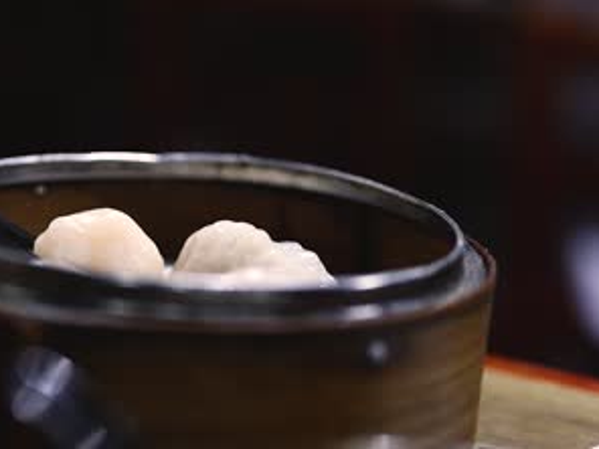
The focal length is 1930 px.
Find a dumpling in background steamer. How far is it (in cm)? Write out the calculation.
Pixel: (245, 259)
Opposite edges: (181, 251), (326, 270)
Size in the image = sqrt((326 - 181)^2 + (270 - 251)^2) = 146 px
Physical size ≈ 4.3 cm
Distance from the camera = focal length * physical size / size in the image = 1930 * 4.3 / 146 = 56.8 cm
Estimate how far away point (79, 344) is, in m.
0.50
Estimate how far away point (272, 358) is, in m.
0.50
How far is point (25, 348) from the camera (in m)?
0.51
